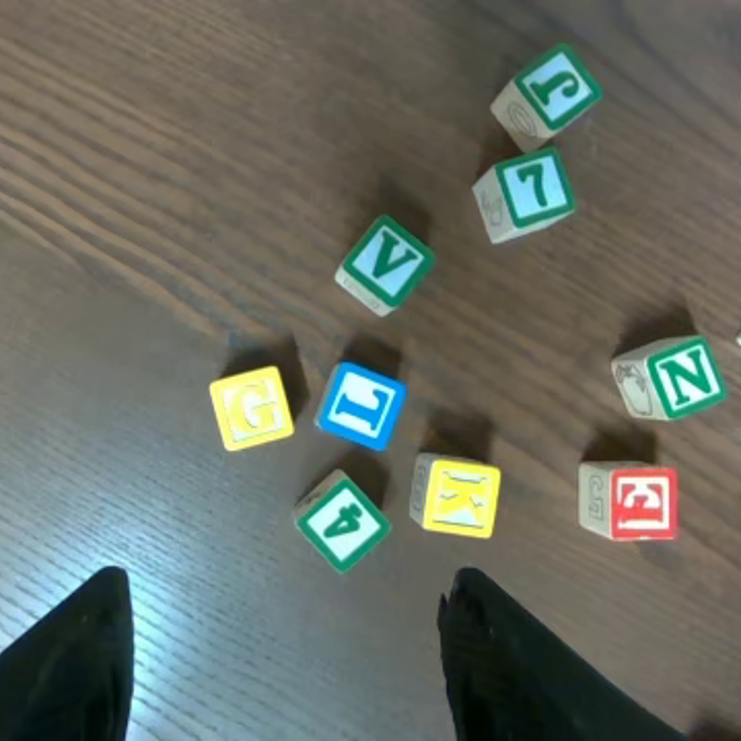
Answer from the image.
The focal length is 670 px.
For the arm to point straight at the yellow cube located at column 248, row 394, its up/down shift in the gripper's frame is 0.06 m down.
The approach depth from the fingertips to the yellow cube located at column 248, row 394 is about 0.18 m.
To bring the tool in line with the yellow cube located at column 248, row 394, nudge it left.
